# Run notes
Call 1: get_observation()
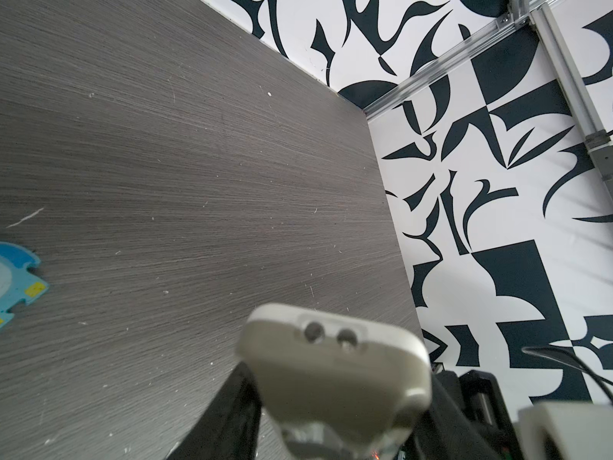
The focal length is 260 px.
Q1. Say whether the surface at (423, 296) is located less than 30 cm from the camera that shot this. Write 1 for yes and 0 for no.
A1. 0

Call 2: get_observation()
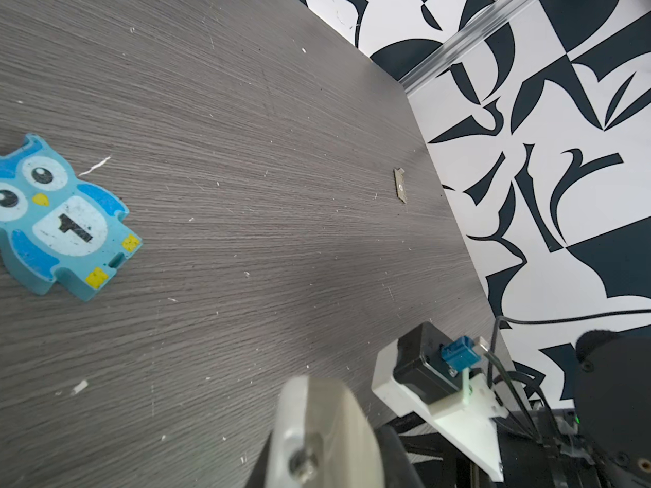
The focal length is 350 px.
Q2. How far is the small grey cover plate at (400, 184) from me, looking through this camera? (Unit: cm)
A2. 56.5 cm.

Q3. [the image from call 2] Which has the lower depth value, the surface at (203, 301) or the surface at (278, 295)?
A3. The surface at (203, 301).

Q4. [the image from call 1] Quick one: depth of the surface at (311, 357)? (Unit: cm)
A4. 6.2 cm.

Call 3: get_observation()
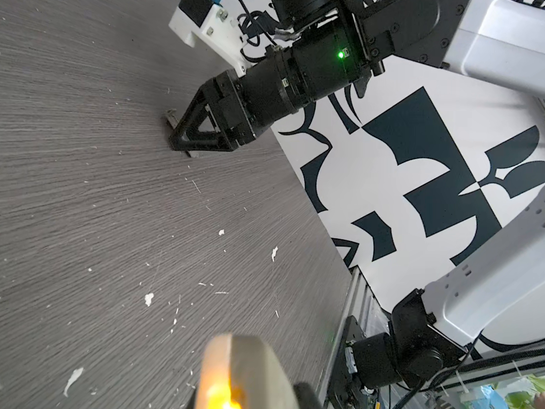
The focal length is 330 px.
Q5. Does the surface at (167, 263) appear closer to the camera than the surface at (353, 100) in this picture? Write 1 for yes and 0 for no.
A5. 1

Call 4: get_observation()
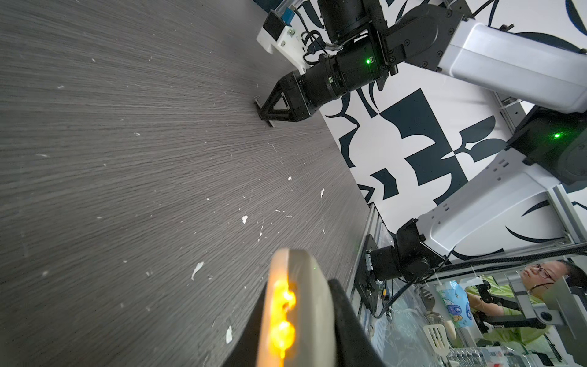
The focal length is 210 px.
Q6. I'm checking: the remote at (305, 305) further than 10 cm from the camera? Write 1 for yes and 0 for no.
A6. 0

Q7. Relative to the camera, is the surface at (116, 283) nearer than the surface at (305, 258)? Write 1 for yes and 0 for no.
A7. 0

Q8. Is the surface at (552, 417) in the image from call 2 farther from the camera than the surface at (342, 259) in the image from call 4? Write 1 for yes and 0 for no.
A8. 0

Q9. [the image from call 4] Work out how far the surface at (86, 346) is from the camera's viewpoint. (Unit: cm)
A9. 11.8 cm.

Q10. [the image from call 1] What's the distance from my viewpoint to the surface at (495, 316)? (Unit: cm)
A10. 59.9 cm.

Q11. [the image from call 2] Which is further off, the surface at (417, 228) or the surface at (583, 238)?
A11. The surface at (583, 238).

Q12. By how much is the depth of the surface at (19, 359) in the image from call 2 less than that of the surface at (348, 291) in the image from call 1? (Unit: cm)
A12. 33.1 cm.

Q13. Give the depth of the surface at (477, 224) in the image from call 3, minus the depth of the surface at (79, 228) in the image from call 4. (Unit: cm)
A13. 54.8 cm.

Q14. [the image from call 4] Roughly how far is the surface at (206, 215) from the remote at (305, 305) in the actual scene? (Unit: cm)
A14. 18.0 cm.

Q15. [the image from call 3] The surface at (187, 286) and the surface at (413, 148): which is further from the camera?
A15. The surface at (413, 148).

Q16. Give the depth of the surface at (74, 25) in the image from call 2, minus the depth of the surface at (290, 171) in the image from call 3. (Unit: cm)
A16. -46.8 cm.

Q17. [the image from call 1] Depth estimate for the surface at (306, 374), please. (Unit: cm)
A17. 6.2 cm.

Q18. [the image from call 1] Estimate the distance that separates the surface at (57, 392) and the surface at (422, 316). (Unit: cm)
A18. 73.5 cm.

